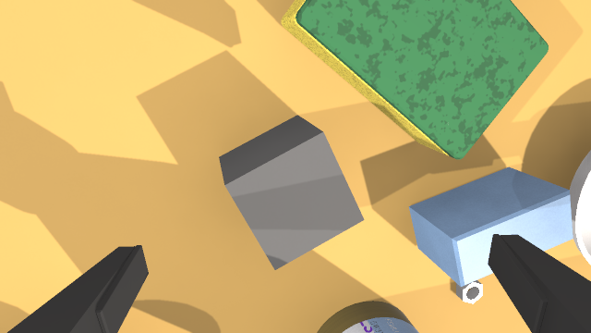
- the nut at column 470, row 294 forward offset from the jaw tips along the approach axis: 87 mm
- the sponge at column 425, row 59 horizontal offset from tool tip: Right: 44 mm
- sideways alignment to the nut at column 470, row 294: Right: 95 mm
